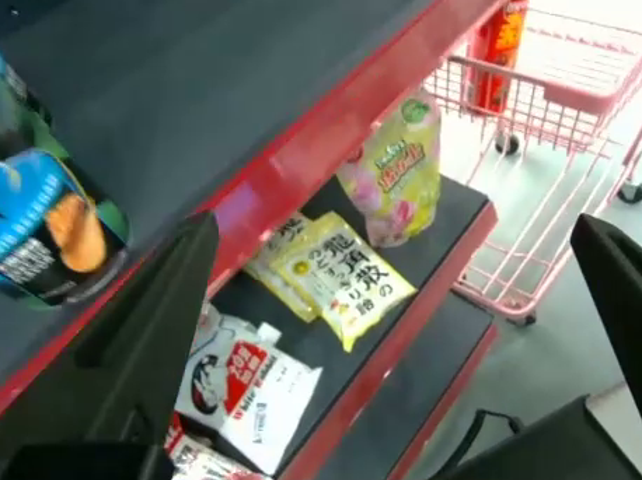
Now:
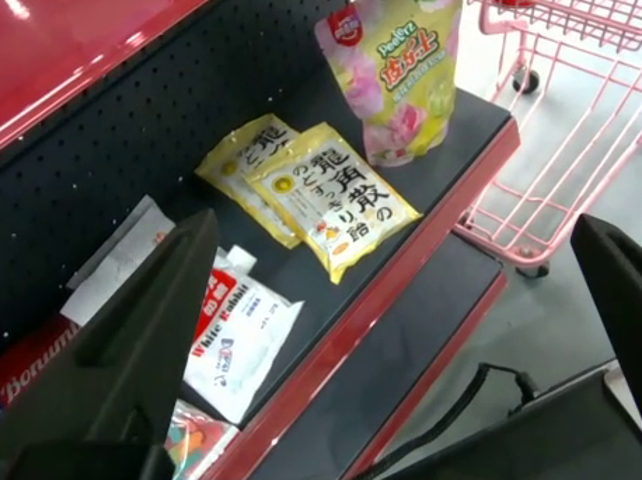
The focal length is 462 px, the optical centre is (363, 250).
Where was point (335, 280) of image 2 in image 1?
[348, 349]
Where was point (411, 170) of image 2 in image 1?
[406, 250]
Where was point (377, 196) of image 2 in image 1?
[379, 275]
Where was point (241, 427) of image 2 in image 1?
[276, 477]
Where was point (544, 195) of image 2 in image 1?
[527, 250]
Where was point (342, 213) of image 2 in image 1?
[351, 291]
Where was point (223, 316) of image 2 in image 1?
[257, 384]
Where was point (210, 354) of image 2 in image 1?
[248, 417]
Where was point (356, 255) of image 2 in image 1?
[364, 327]
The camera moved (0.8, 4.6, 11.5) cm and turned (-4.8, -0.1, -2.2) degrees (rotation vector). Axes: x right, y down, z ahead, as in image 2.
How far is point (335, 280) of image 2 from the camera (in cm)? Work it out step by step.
In image 1: (348, 349)
Lens distortion: small
With the camera's turn undone = (348, 349) rotated by (4.8, 0.1, 2.2) degrees = (346, 309)
Shift in y = 309 − 280 = 29 px
Pixels from centre = 309 − 250 = 59 px
Depth = (focal length × move down − pixels from centre × move ahead) ÷ shift = (462 × 4.6 − 59 × 11.5) ÷ 29 = (2125.2 − 678.5) ÷ 29 = 1446.7 ÷ 29 = 49.9 cm
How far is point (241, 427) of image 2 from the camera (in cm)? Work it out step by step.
In image 1: (276, 477)
Lens distortion: small
With the camera's turn undone = (276, 477) rotated by (4.8, 0.1, 2.2) degrees = (272, 427)
Shift in x = 272 − 241 = 31 px
Pixels from centre = 272 − 363 = -91 px
Depth = (focal length × move right − pixels from centre × move ahead) ÷ shift = (462 × 0.8 − (-91) × 11.5) ÷ 31 = (369.6 − (-1046.5)) ÷ 31 = 1416.1 ÷ 31 = 45.7 cm
